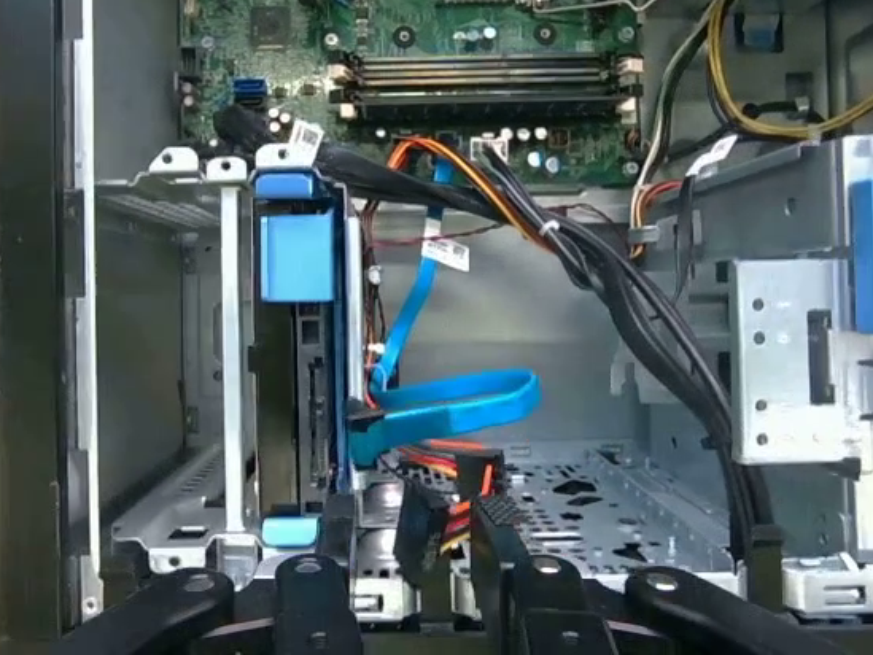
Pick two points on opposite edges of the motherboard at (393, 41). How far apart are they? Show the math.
Real span ≈ 24.4 cm
Opposite edges: (182, 41), (638, 41)
Apparent span = 638 - 182 = 456 px
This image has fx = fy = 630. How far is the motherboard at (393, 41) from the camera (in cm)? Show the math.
Distance from the camera = focal length * real span / apparent span = 630 * 24.4 / 456 = 33.7 cm
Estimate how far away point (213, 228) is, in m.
0.344
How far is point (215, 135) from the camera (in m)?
0.335
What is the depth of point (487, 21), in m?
0.335
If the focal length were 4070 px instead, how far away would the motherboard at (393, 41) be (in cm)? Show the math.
Distance from the camera = focal length * real span / apparent span = 4070 * 24.4 / 456 = 217.8 cm
